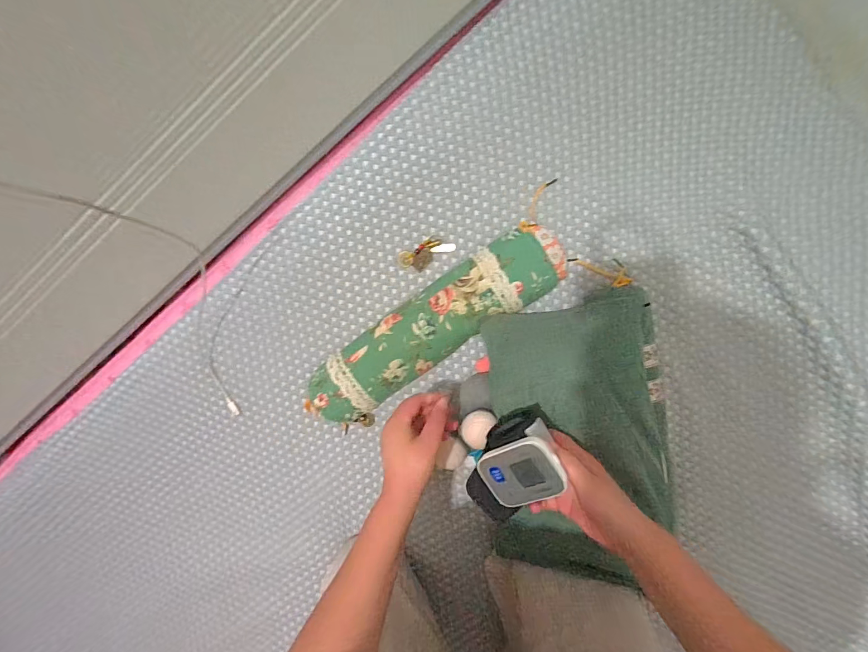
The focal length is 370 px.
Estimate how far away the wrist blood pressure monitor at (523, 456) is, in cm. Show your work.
Endpoints: (466, 491), (554, 450)
Physical span ≈ 11.1 cm
Span in pixels = √((554 - 466)² + (491 - 450)²) = 97 px
Distance from the camera = focal length × physical span / span in pixels = 370 × 11.1 / 97 = 42.3 cm
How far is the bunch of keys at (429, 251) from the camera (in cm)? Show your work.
Endpoints: (403, 268), (452, 242)
Physical span ≈ 8.3 cm
Span in pixels = √((452 - 403)² + (268 - 242)²) = 55 px
Distance from the camera = focal length × physical span / span in pixels = 370 × 8.3 / 55 = 55.8 cm
